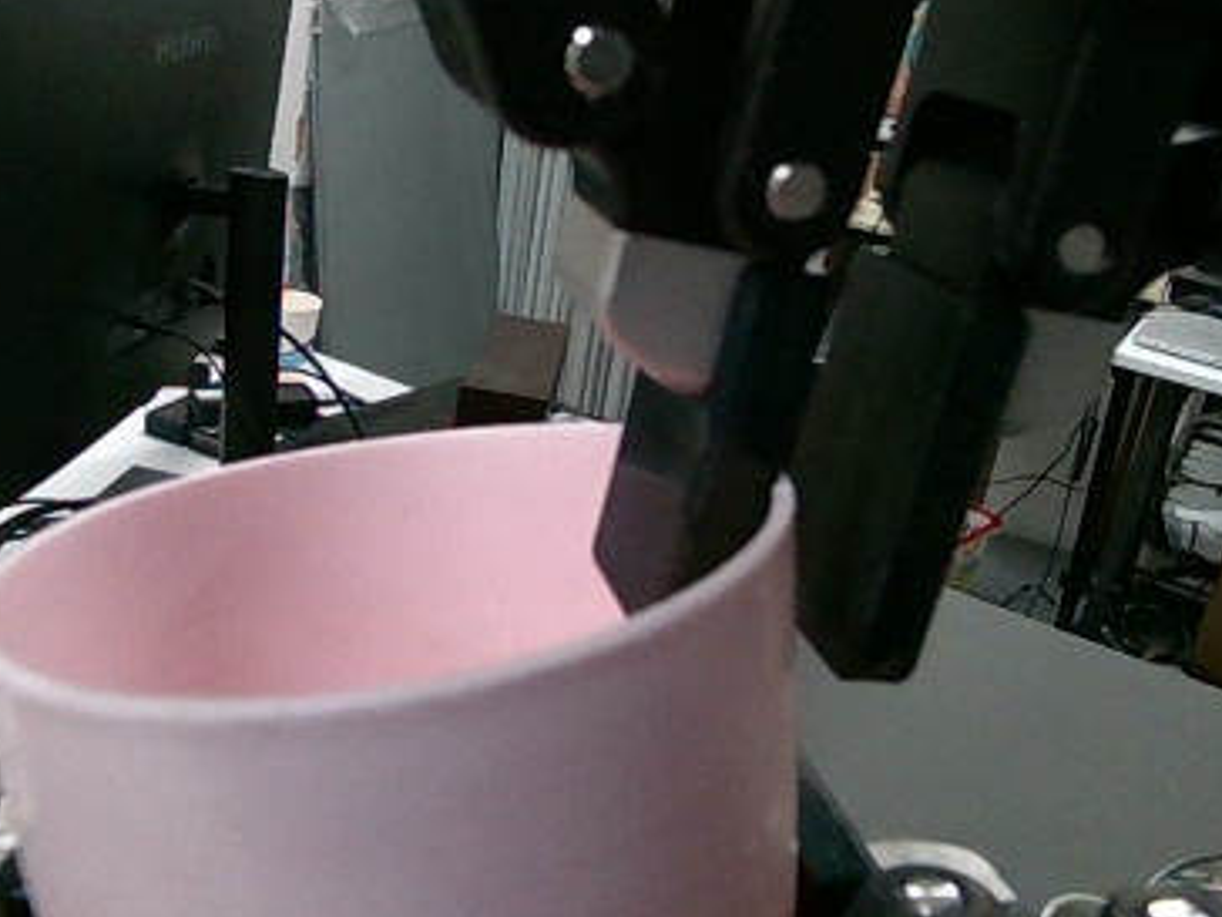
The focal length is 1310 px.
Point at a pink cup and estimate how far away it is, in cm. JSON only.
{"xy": [407, 831], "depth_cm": 8.6}
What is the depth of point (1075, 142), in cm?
11.9
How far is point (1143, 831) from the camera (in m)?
0.868
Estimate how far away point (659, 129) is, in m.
0.114
